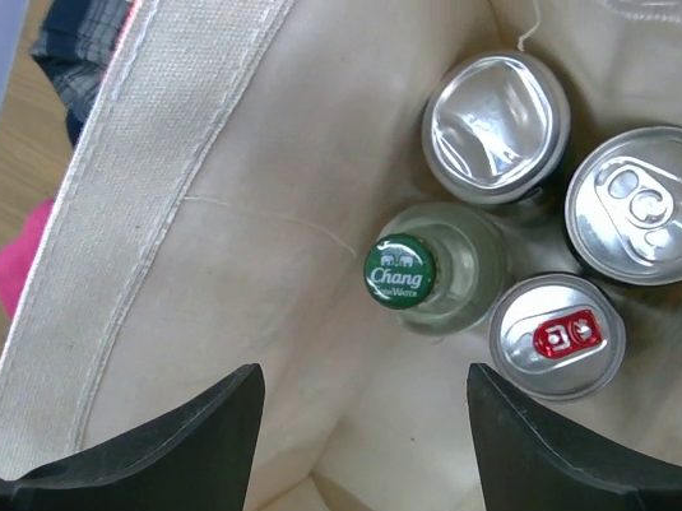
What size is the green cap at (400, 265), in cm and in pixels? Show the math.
True span ≈ 2.6 cm
Edges: (400, 233), (400, 309)
Apparent span = 309 - 233 = 76 px
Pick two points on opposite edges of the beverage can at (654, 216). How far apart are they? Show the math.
True span ≈ 5.3 cm
Edges: (637, 129), (668, 283)
Apparent span = √((668 - 637)² + (283 - 129)²) = 157 px
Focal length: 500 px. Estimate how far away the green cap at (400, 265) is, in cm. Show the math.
Distance from the camera = focal length × true span / apparent span = 500 × 2.6 / 76 = 17.1 cm
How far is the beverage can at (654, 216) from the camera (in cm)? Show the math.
Distance from the camera = focal length × true span / apparent span = 500 × 5.3 / 157 = 16.9 cm
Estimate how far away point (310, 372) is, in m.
0.295
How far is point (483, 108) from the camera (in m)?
0.181
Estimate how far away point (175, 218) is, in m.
0.139
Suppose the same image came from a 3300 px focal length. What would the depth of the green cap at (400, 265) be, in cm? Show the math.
Distance from the camera = focal length × true span / apparent span = 3300 × 2.6 / 76 = 112.9 cm
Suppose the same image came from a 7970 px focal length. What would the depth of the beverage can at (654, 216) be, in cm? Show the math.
Distance from the camera = focal length × true span / apparent span = 7970 × 5.3 / 157 = 269.1 cm
